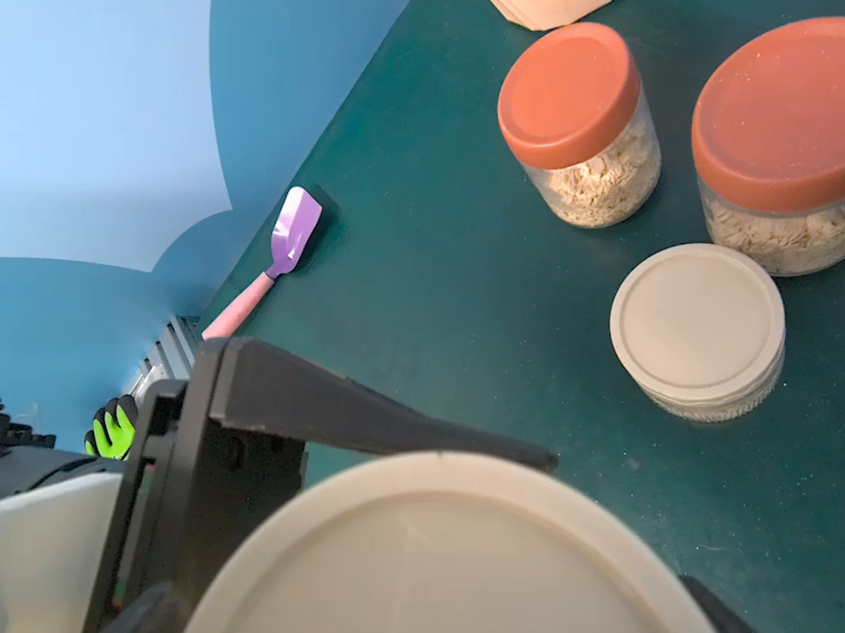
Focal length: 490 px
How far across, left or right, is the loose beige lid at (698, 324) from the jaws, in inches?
right: 5.8
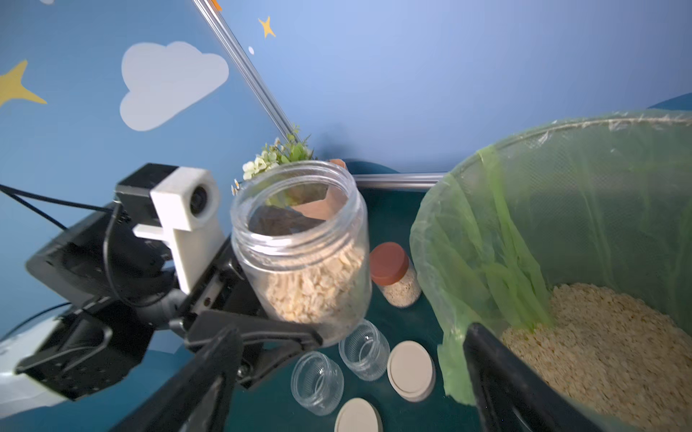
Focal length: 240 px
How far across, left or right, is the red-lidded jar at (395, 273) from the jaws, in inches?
right: 3.4
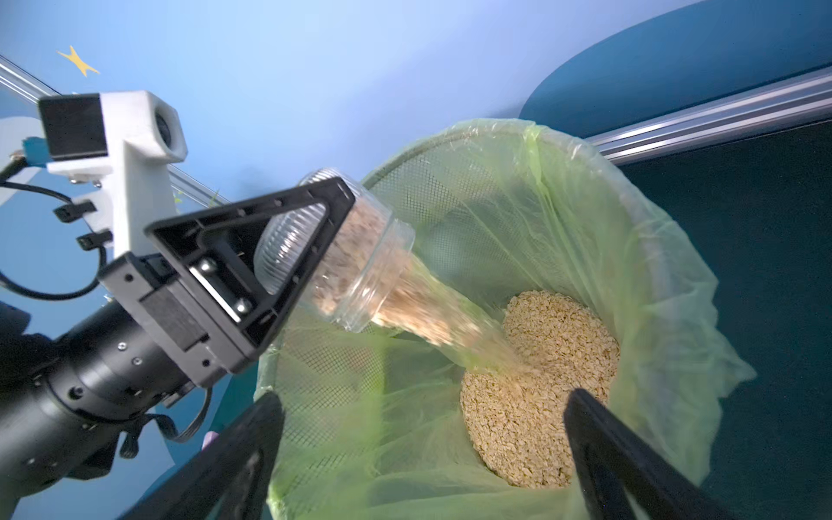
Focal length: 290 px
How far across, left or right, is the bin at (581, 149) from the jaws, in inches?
right: 3.6
